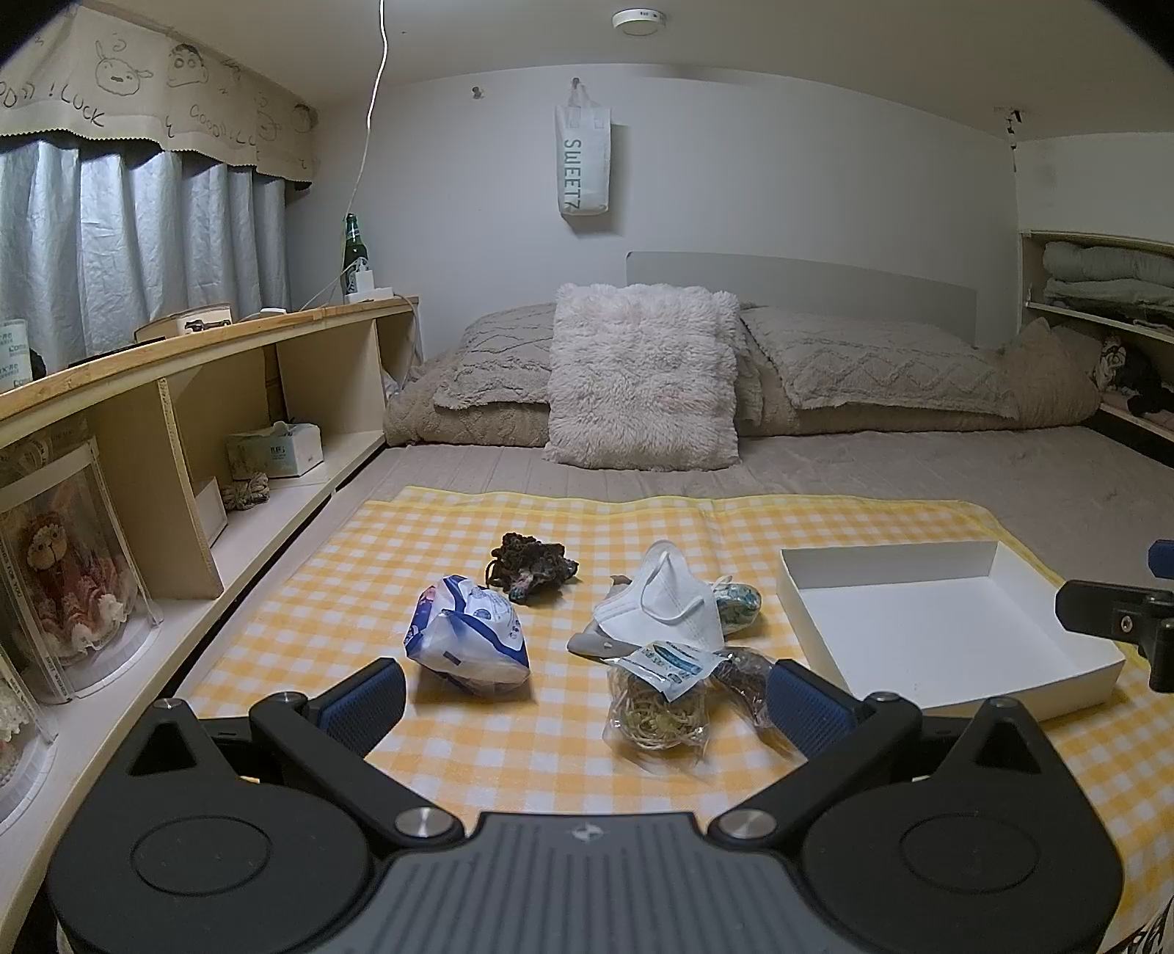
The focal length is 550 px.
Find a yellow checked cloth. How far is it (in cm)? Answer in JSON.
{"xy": [532, 753], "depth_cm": 37.5}
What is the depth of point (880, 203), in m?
1.21
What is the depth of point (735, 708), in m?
0.42
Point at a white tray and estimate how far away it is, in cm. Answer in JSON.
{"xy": [952, 627], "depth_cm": 48.4}
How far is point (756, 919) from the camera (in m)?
0.04
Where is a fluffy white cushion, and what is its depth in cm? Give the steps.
Location: (642, 359)
Endpoints: (550, 376), (734, 378)
Size in the image = √((734 - 550)² + (378 - 376)²) = 184 px
True size ≈ 34.6 cm
Depth = focal length × true size / size in the image = 550 × 34.6 / 184 = 103.4 cm
